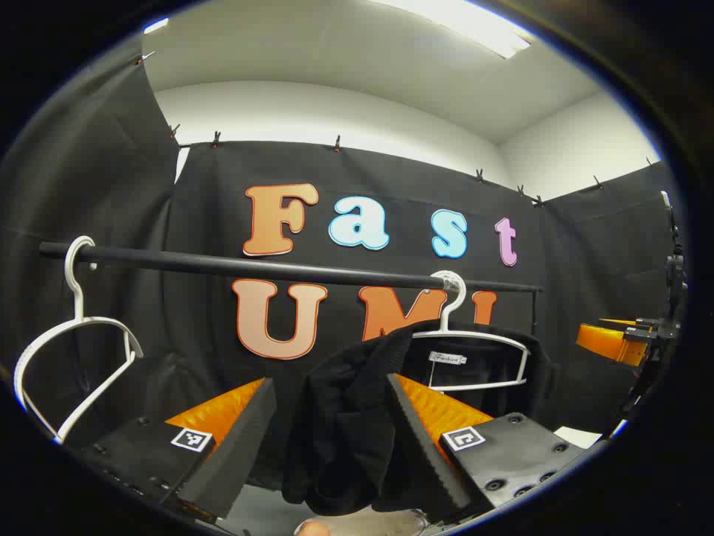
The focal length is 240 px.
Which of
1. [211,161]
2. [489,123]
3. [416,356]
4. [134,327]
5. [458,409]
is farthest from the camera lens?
[489,123]

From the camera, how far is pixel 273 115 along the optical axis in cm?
138.2

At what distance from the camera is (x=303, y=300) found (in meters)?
0.761

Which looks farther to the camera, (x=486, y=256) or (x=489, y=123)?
(x=489, y=123)

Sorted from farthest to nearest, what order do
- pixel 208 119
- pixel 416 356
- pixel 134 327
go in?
pixel 208 119
pixel 134 327
pixel 416 356

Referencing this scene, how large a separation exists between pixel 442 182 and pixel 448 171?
105 mm

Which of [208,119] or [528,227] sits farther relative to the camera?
[208,119]

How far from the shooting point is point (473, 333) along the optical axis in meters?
0.295

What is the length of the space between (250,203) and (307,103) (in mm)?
1609

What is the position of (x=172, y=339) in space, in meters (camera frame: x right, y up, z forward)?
(-0.629, -0.285, 0.608)

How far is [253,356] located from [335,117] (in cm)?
207.8

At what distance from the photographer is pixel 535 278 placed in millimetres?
842

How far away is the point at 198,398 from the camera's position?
1.993ft

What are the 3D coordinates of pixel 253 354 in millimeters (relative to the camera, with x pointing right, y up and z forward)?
(-357, -348, 727)

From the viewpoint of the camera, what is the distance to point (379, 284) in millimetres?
257

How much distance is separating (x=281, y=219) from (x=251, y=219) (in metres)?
0.116

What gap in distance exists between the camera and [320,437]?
26.2 cm

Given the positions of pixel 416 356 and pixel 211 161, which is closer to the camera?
pixel 416 356

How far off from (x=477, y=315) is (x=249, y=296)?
2.876ft

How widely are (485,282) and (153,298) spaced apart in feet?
3.025

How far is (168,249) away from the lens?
26.56 inches

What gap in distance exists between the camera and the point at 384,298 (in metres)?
0.817

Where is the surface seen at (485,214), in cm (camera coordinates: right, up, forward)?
(62.6, 28.9, 101.0)
